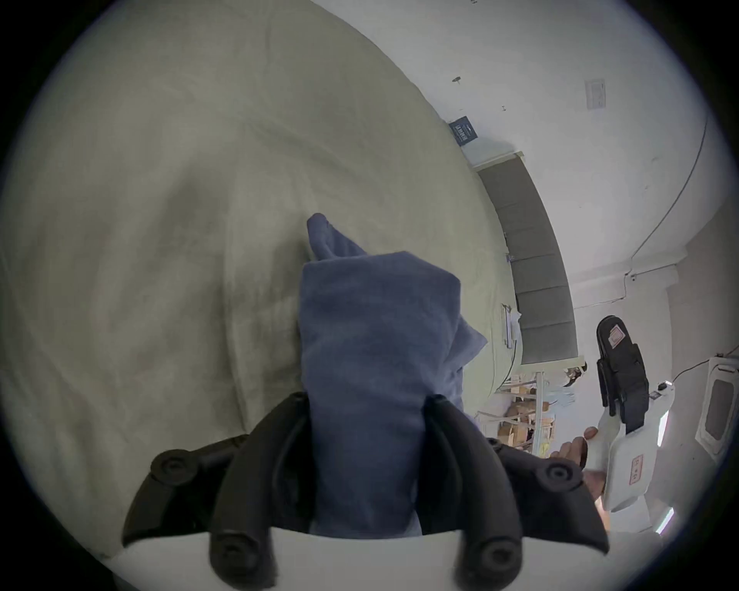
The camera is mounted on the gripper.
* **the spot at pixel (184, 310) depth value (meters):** 0.070
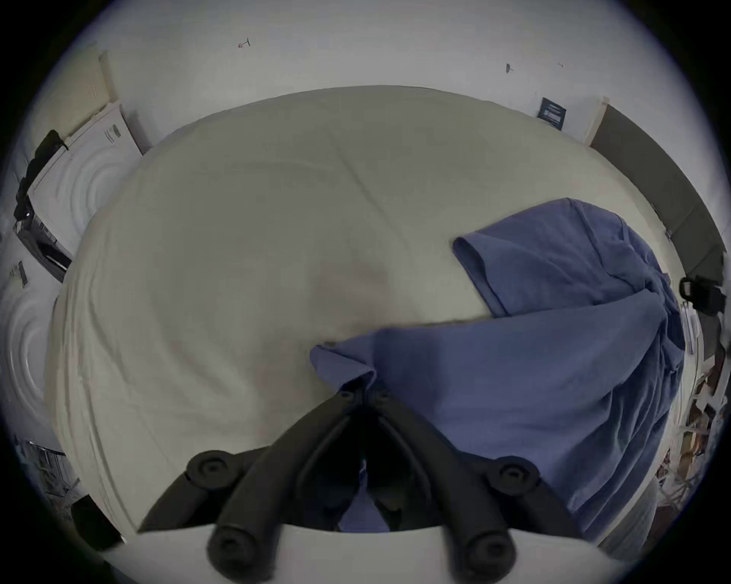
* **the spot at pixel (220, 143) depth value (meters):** 0.277
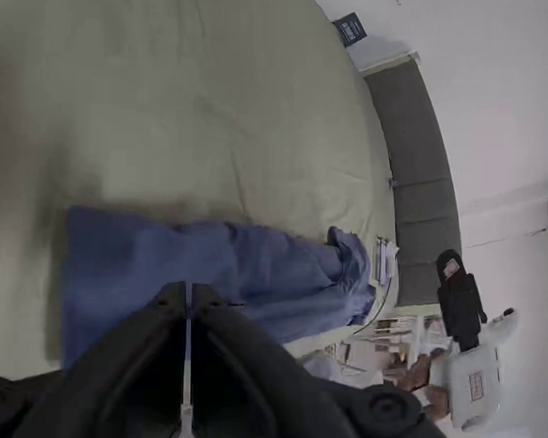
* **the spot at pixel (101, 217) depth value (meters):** 0.147
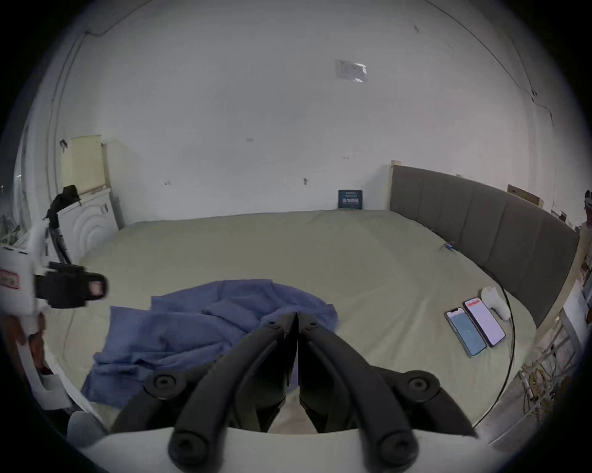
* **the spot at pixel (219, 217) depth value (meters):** 1.086
